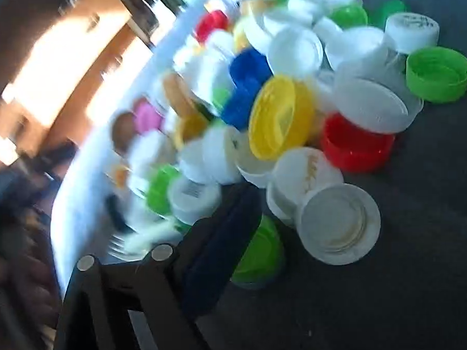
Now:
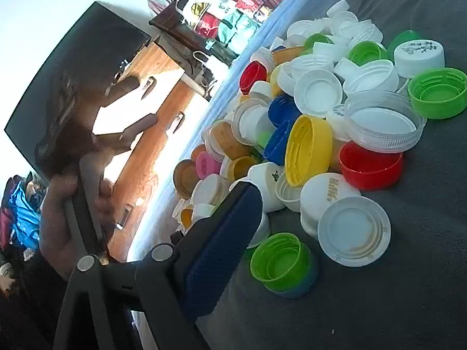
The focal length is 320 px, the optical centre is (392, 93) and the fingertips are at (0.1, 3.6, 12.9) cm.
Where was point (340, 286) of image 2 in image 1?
[317, 281]
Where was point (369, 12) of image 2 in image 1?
out of view
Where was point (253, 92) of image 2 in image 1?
[211, 43]
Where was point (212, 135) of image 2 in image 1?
[161, 87]
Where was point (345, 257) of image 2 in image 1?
[327, 251]
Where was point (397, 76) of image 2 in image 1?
[387, 49]
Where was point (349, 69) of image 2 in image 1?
[332, 32]
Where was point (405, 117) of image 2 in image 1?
[396, 96]
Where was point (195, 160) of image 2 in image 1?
[136, 112]
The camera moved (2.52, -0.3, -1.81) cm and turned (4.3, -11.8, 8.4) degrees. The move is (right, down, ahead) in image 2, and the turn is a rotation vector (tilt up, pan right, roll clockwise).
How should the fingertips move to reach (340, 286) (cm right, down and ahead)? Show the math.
Match in image 1: (317, 281)
Lens distortion: significant, but it mostly cancels in the depth
Corrected for the turn = (317, 281) rotated by (-4.3, 11.8, -8.4) degrees = (413, 315)
Disparity in x = 413 − 340 = 73 px
Pixels from centre = 413 − 392 = 21 px
Depth = (focal length × move right − pixels from centre × move ahead) ÷ disparity = (320 × 2.52 − 21 × (-1.81)) ÷ 73 = (806.4 − (-38.01)) ÷ 73 = 844.41 ÷ 73 = 11.6 cm
Right of the camera ≈ -2.2 cm
Down from the camera ≈ 8.1 cm
Offset = (right, down, depth) − fingertips = (-2.2, 8.1, 11.6) − (0.1, 3.6, 12.9) = (-2.3, 4.5, -1.3) cm
Would the fingertips close on that exact spot? no
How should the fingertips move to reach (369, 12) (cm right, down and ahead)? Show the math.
Match in image 1: out of view, so can't triangulate
Depth by eye ≈ 33.6 cm
Right of the camera ≈ -2.5 cm
Down from the camera ≈ -8.7 cm
Offset = (right, down, depth) − fingertips = (-2.5, -8.7, 33.6) − (0.1, 3.6, 12.9) = (-2.6, -12.3, 20.7) cm
Would the fingertips close on that exact spot? no
